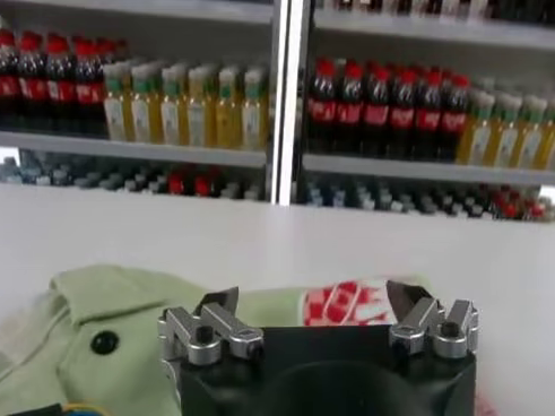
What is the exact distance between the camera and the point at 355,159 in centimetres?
99.0

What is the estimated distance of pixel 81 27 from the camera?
4.145 ft

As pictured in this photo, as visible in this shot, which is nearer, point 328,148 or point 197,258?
point 197,258

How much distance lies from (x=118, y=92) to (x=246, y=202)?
2.284 feet

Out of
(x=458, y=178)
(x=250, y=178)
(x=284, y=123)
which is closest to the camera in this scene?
(x=284, y=123)

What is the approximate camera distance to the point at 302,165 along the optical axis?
0.995m

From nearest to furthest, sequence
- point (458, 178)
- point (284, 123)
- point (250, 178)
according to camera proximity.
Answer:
point (284, 123)
point (458, 178)
point (250, 178)

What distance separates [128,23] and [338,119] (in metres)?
0.775

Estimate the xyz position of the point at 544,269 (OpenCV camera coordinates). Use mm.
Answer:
(289, 67, 381)

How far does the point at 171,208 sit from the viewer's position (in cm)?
47.7

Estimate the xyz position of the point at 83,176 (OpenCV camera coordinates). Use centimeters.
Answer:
(-60.2, -9.6, 121.0)

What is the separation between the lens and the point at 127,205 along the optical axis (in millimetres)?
476

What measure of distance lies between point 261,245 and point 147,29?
1.126 metres

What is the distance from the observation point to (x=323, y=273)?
35.8 centimetres

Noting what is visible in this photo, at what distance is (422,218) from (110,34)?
1215 mm

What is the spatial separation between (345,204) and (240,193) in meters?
0.328

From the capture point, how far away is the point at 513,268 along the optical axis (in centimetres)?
38.0

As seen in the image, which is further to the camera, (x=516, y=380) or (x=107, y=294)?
(x=107, y=294)

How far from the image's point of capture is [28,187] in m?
0.512

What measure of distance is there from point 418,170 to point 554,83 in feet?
2.362

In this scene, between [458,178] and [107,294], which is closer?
[107,294]

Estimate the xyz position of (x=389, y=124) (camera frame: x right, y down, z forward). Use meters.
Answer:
(0.302, -0.223, 0.990)

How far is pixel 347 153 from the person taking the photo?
1025mm
